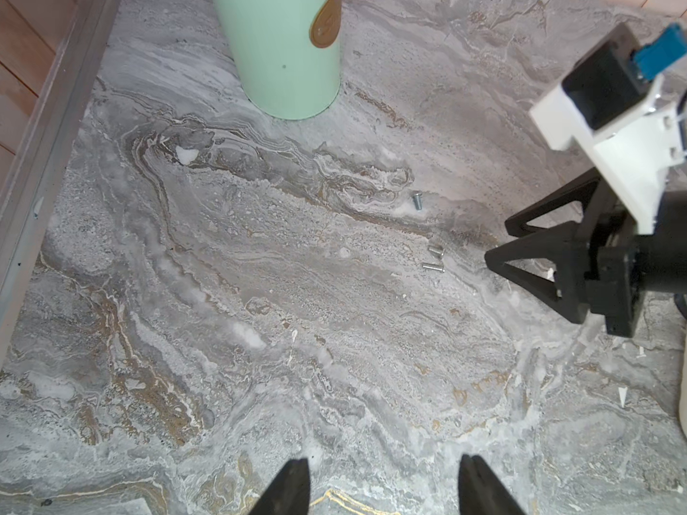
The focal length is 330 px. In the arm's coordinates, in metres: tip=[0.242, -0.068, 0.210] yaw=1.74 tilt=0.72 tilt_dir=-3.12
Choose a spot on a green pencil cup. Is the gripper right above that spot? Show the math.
Green pencil cup: pixel (280, 24)
Going straight down, the gripper lands at: (354, 403)
Gap right in the image ≈ -0.065 m
Gap up in the image ≈ 0.266 m
Image right, in the arm's axes = (cos(yaw), sin(yaw)) = (cos(1.74), sin(1.74)) = (-0.168, 0.986)
Image up, in the arm's axes = (-sin(yaw), cos(yaw)) = (-0.986, -0.168)
Move = gap right · image right + gap up · image up = -0.065 · (-0.168, 0.986) + 0.266 · (-0.986, -0.168) = (-0.251, -0.109) m
Target = tip + move = (0.242, -0.068) + (-0.251, -0.109) = (-0.009, -0.177) m
Distance to move = √((-0.251)² + (-0.109)²) = 0.274 m
Lined up (within 0.02 m)? 0.274 ≥ 0.02, so no
